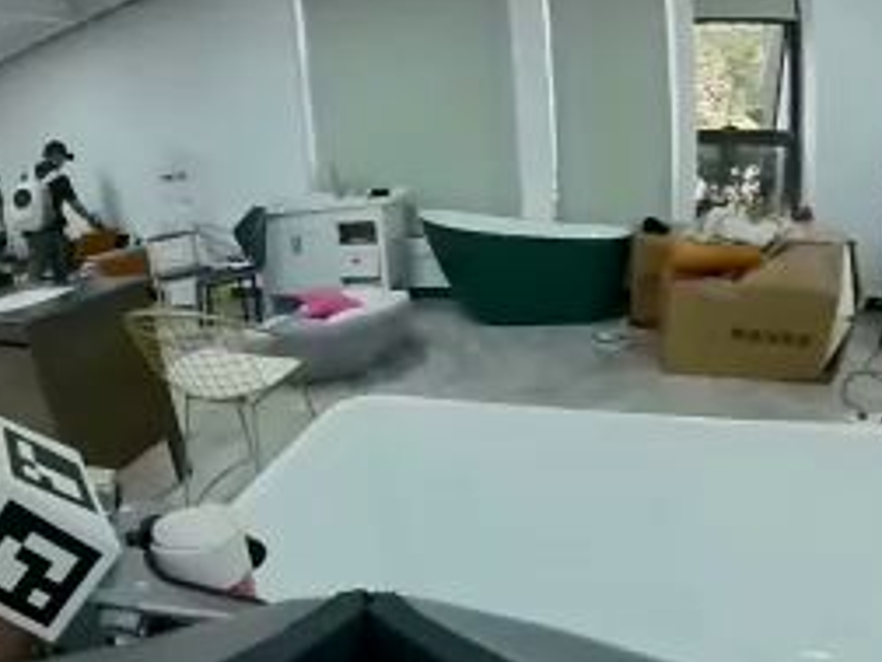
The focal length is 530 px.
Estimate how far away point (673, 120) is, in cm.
283.2
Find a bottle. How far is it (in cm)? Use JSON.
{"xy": [197, 551], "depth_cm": 27.7}
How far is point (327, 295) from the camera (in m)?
2.710
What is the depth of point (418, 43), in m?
3.224
